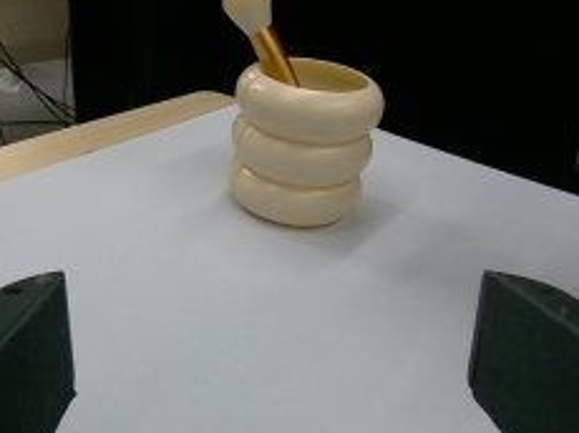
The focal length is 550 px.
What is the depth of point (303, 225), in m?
0.396
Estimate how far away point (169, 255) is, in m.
0.357
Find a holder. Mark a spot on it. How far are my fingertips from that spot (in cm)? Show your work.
Where the fingertips would meet: pixel (275, 301), depth ≈ 11.4 cm
Holder: pixel (308, 142), depth ≈ 35.9 cm
Ahead = object depth − fingertip depth = 35.9 − 11.4 = 24.5 cm
Right of the fingertips ≈ 4.2 cm
Down from the fingertips ≈ -8.8 cm
Total distance = √(ahead² + right² + down²) = √(24.5² + 4.2² + (-8.8)²) = 26.4 cm
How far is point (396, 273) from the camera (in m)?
0.369
